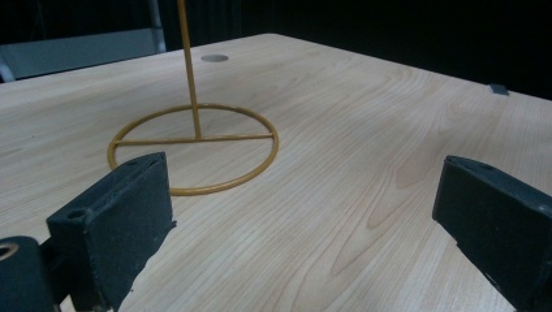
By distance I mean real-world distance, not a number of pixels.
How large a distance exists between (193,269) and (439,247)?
15.9cm

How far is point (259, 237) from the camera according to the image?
188 mm

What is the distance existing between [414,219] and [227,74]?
34.7 centimetres

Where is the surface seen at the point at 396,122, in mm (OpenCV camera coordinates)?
(144, -40, 337)

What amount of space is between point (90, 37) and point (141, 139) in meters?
1.590

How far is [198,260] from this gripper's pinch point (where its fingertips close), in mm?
98

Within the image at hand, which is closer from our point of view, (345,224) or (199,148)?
(345,224)

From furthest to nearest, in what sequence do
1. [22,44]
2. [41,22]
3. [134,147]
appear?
1. [41,22]
2. [22,44]
3. [134,147]

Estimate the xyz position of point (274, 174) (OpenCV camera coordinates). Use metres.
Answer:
(-0.002, 0.016, 0.244)

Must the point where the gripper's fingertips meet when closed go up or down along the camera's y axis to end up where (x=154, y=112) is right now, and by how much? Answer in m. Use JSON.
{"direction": "up", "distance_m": 0.057}

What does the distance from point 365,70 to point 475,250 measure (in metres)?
0.471

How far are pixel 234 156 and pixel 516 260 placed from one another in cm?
21.9

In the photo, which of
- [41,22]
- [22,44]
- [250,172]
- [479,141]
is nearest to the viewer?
[250,172]

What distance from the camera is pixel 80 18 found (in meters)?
1.626

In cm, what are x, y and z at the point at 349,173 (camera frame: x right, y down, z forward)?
(6.5, 1.5, 25.0)

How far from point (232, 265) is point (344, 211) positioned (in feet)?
0.299

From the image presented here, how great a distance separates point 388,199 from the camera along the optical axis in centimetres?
22.5

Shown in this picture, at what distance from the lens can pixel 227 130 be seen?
0.984ft

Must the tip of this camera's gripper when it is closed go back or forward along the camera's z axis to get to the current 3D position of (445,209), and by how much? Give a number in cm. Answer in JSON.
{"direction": "back", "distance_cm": 2.5}

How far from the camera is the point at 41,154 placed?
0.252 meters

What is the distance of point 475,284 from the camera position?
0.545ft

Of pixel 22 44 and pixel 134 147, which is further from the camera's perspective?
pixel 22 44

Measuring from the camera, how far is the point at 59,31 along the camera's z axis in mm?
1563

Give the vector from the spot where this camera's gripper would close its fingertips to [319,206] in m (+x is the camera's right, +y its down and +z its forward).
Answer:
(0.023, 0.030, 0.101)

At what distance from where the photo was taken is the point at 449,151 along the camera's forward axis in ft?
0.953

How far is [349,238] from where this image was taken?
190mm

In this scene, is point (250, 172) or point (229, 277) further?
point (250, 172)
